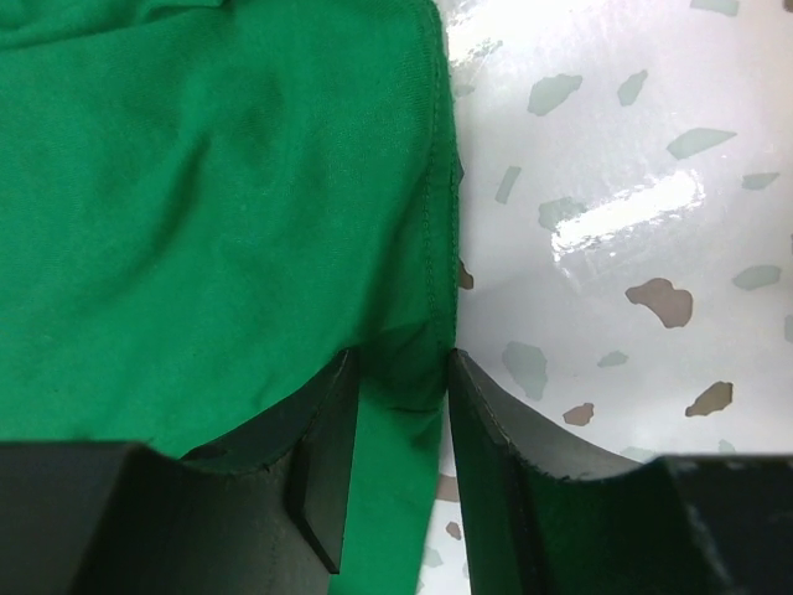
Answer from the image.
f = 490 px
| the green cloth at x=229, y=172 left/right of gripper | left |
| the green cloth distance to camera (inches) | 5 |
